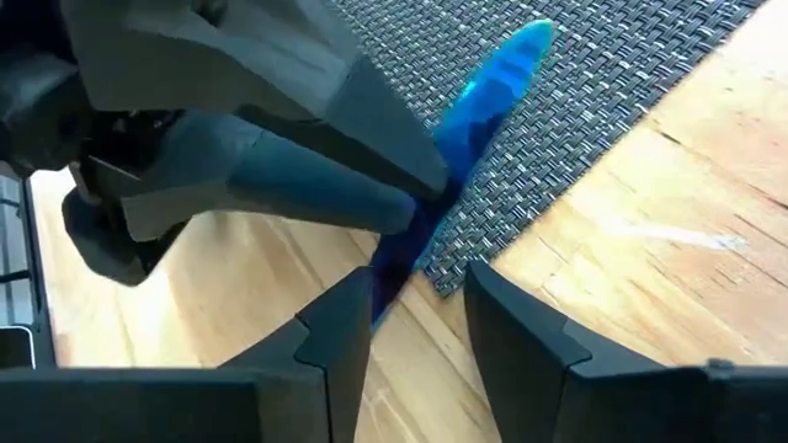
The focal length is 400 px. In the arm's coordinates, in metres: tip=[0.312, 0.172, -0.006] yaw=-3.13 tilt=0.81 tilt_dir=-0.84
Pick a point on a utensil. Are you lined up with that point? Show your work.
Utensil: pixel (393, 277)
Spot straight below the gripper: (443, 291)
Gap right in the image ~ -0.016 m
Gap up in the image ~ 0.005 m
Image right, in the arm's axes = (cos(yaw), sin(yaw)) = (cos(-3.13), sin(-3.13)) = (-1.000, -0.012)
Image up, in the arm's axes = (-sin(yaw), cos(yaw)) = (0.012, -1.000)
Move = gap right * image right + gap up * image up = -0.016 * (-1.000, -0.012) + 0.005 * (0.012, -1.000) = (0.016, -0.005) m
New position = tip + move = (0.312, 0.172) + (0.016, -0.005) = (0.328, 0.167) m
Distance to move = sqrt(0.016**2 + (-0.005)**2) = 0.017 m
Lined up (within 0.02 m)? 0.017 < 0.02, so yes
